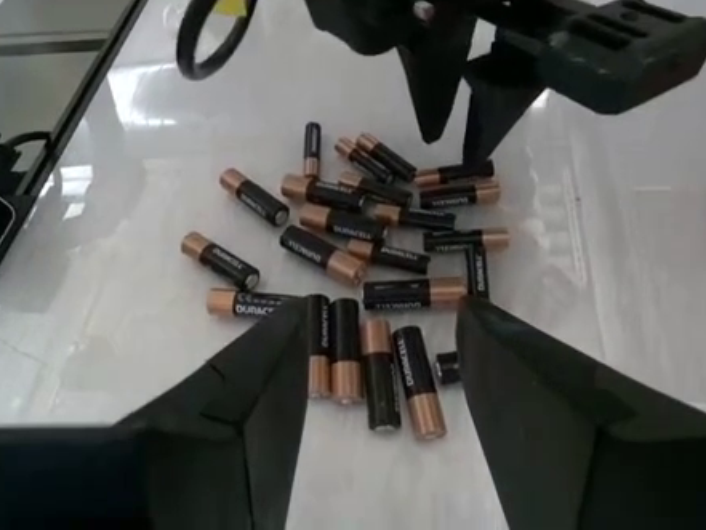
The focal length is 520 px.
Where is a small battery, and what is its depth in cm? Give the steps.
Pixel: (346, 370)
Edges: (344, 300), (347, 404)
Apparent span = sqrt((347 - 344)**2 + (404 - 300)**2) = 104 px
True span ~ 4.8 cm
Depth = focal length * true span / apparent span = 520 * 4.8 / 104 = 24.0 cm
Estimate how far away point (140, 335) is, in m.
0.27
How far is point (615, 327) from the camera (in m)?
0.23
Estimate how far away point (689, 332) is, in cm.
22.7
